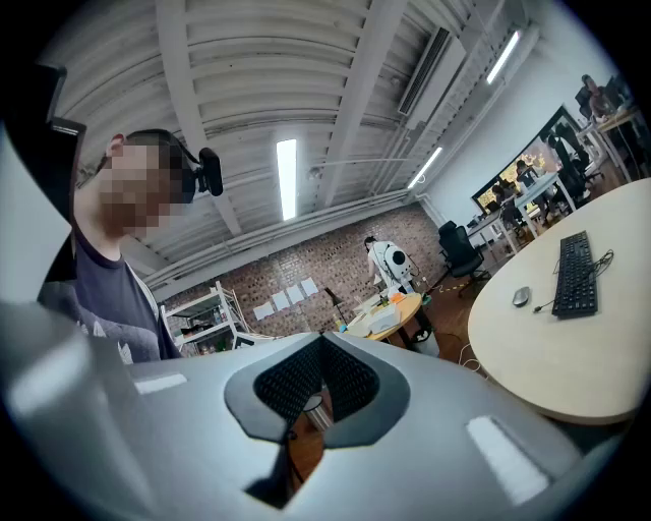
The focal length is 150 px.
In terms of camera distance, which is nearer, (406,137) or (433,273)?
(406,137)

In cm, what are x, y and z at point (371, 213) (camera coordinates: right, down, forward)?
(125.3, -117.4, 391.2)

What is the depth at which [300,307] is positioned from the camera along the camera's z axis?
2608 mm

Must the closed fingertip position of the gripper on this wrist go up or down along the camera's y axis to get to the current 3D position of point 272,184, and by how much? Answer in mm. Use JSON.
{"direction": "up", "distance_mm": 1196}

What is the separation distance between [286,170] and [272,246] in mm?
1751

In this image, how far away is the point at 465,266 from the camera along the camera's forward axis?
1.959m

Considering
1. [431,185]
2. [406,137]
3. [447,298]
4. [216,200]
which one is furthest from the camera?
[431,185]

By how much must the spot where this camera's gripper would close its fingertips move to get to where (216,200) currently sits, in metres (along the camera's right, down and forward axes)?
(-1.376, -0.768, 1.544)

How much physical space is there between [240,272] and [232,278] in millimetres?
187

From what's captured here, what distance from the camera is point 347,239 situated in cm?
343.0

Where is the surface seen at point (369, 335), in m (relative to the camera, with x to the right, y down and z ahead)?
(0.324, 0.565, 1.012)

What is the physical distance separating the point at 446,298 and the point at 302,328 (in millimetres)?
2777

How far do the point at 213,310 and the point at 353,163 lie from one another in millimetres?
3728

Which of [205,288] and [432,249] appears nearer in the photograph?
[205,288]

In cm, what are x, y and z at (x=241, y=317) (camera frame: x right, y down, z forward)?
(-139.0, 101.8, 228.0)

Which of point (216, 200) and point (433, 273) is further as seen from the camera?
point (433, 273)

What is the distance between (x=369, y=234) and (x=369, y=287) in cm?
132.0

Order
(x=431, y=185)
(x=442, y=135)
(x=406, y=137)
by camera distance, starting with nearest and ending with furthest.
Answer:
(x=406, y=137) < (x=442, y=135) < (x=431, y=185)

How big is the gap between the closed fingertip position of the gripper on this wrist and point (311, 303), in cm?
269.9

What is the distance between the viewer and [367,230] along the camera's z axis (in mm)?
3676

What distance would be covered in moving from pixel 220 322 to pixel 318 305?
1611mm

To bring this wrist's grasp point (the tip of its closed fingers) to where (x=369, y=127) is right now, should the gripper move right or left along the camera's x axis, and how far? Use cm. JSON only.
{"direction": "right", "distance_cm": 72.9}

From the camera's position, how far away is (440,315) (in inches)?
82.04

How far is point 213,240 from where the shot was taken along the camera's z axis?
8.145ft

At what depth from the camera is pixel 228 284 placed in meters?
2.490

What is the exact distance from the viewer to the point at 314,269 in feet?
9.737

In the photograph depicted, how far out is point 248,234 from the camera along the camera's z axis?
2423 mm
